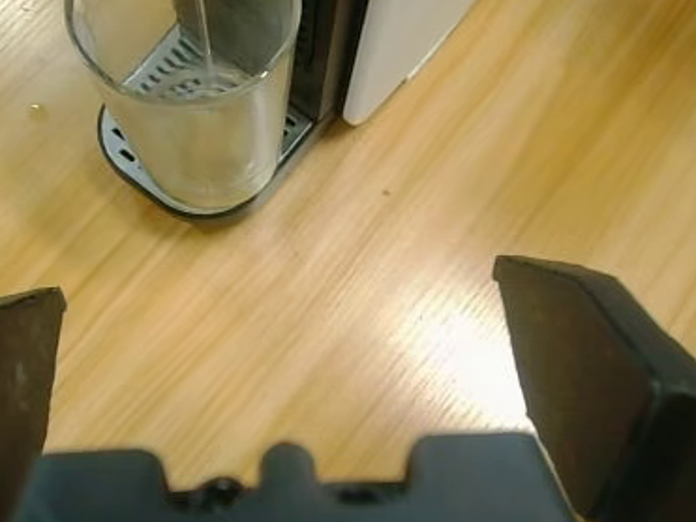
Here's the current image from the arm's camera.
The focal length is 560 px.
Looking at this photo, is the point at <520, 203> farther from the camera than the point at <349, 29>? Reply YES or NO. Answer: YES
